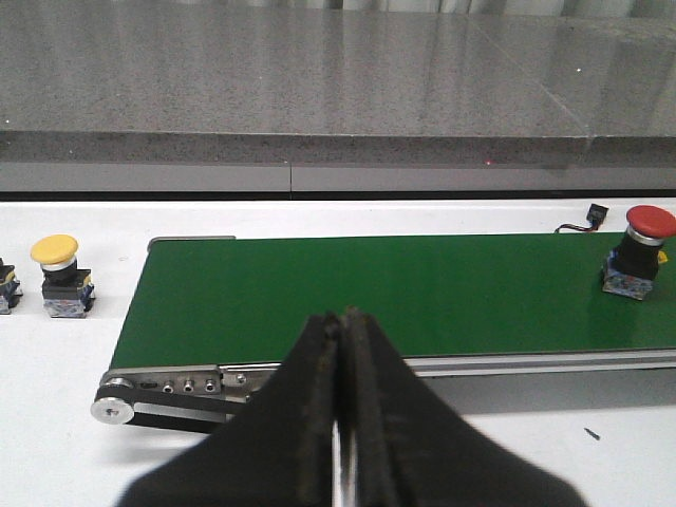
To nest the yellow button near <57, 248> onto the red button near <651, 221>, which horizontal direction must the yellow button near <57, 248> move as the camera sees it: left or right? Answer: right
Sweeping across the image from its right edge, which of the yellow button near <57, 248> or the red button near <651, 221> would the gripper draw level with first? Answer: the red button
